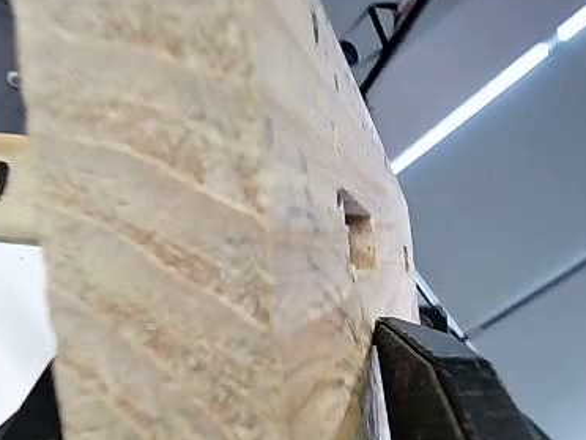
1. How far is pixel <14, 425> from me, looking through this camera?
roughly 2.3 in
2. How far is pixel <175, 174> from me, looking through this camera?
roughly 2.2 in
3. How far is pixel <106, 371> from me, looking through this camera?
roughly 2.1 in
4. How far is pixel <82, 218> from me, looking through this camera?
roughly 2.2 in
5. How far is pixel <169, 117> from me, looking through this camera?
roughly 2.2 in
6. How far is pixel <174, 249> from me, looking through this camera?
roughly 2.1 in
